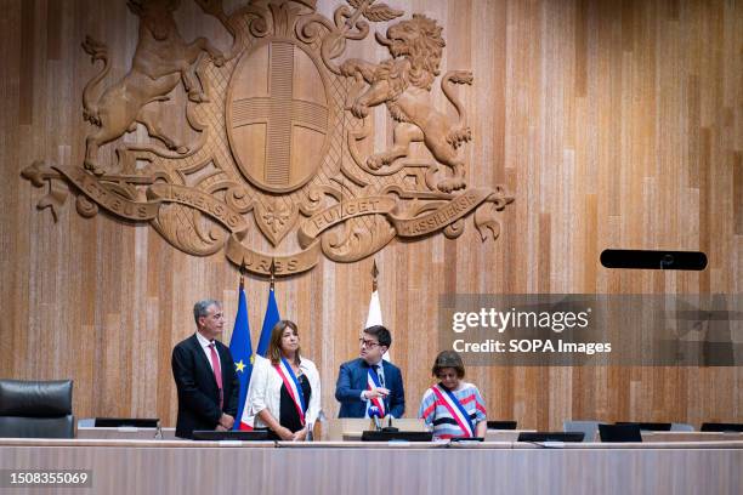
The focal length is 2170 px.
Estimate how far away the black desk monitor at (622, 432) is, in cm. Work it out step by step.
Edges: (598, 433), (640, 432)
Actual size ≈ 21.9 cm
Size in the image = √((640 - 598)² + (433 - 432)²) = 42 px
Depth = focal length · actual size / size in the image = 2170 · 21.9 / 42 = 1131.5 cm
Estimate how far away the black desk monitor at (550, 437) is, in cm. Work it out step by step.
Edges: (518, 436), (584, 436)
Actual size ≈ 32.3 cm
Size in the image = 584 - 518 = 66 px
Depth = focal length · actual size / size in the image = 2170 · 32.3 / 66 = 1062.0 cm
